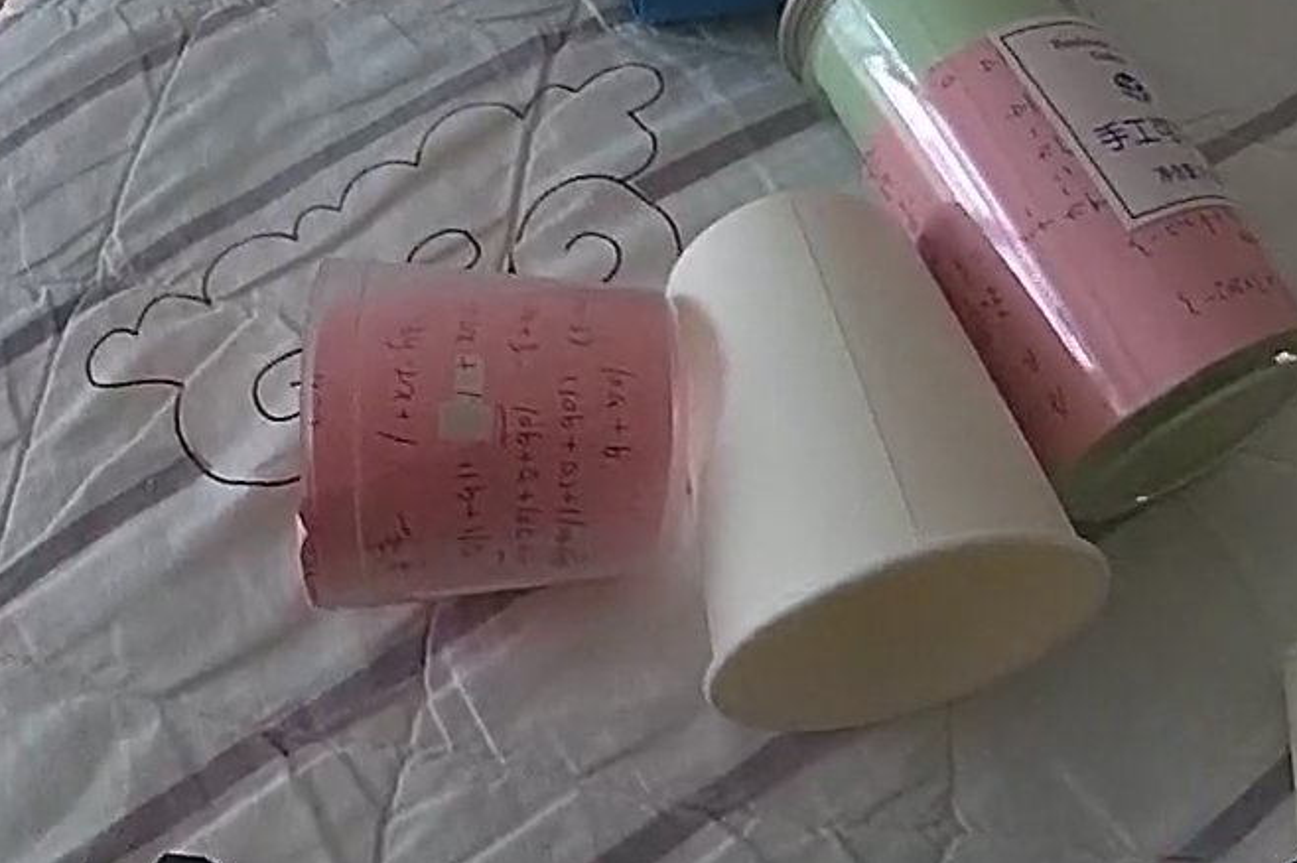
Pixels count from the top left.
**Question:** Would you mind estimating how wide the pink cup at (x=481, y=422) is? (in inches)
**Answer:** 2.6 inches.

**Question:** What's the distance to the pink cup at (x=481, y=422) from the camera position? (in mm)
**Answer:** 206 millimeters.

